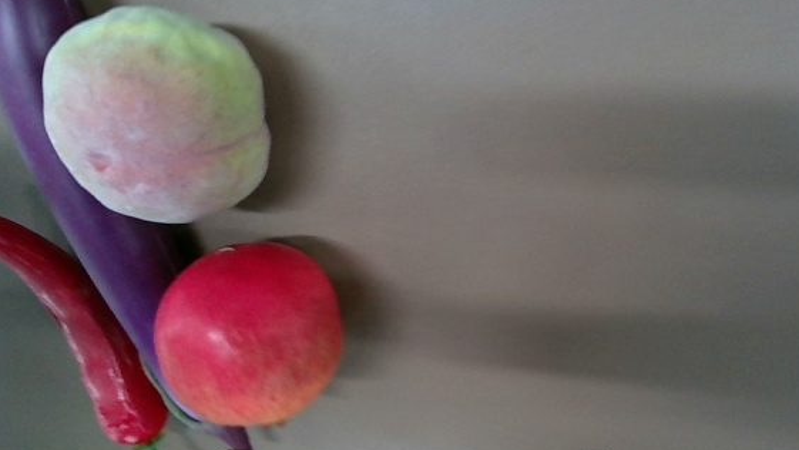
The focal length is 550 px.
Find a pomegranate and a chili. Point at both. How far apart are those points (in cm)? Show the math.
Pomegranate: at (248, 333), depth ~ 21.1 cm
Chili: at (84, 335), depth ~ 28.1 cm
Gap across the image ~ 11.2 cm
Depth gap = 28.1 - 21.1 = 7.0 cm
Total distance = sqrt(gap across the image**2 + depth gap**2) = sqrt(11.2**2 + 7.0**2) = 13.2 cm
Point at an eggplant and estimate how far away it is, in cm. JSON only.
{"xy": [84, 207], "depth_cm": 23.0}
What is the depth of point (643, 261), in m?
0.24
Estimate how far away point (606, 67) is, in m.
0.21
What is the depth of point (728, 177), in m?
0.22
